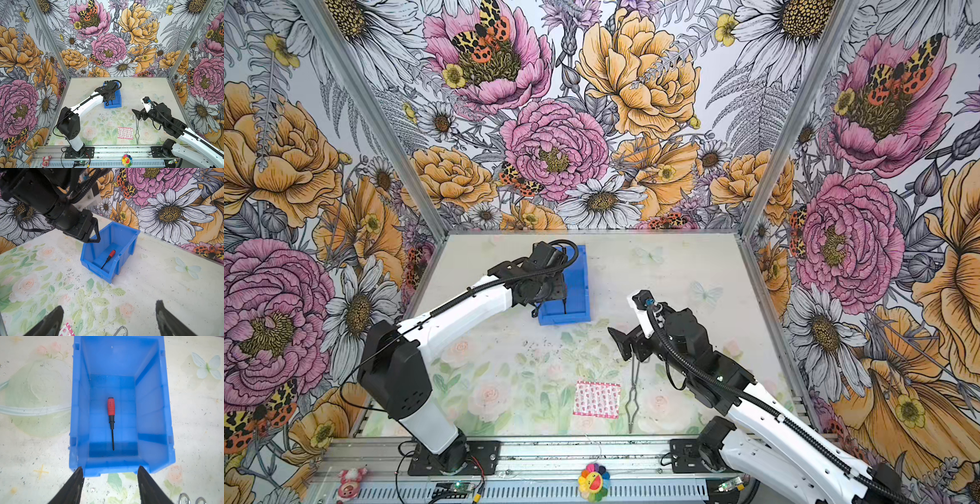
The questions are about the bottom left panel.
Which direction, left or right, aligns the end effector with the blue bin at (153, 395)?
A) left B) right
B) right
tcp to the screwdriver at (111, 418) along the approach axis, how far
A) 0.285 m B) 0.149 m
B) 0.149 m
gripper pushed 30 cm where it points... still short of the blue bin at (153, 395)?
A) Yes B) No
B) No
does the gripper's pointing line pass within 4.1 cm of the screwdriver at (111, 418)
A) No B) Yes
B) Yes
